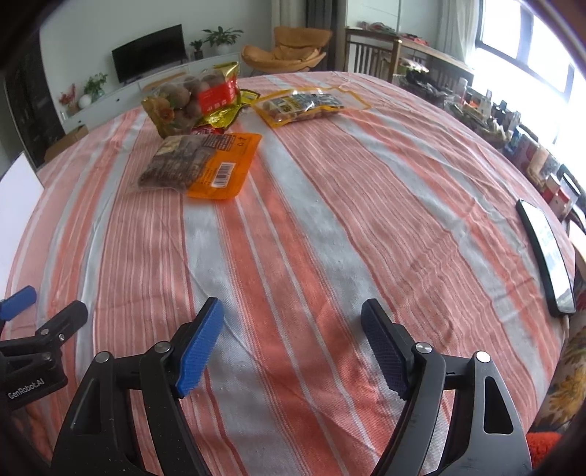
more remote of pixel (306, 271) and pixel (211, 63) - Pixel (211, 63)
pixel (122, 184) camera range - 8 in
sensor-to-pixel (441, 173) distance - 8 in
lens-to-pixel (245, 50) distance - 55 in
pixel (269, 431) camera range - 3 in
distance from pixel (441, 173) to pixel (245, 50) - 81 in
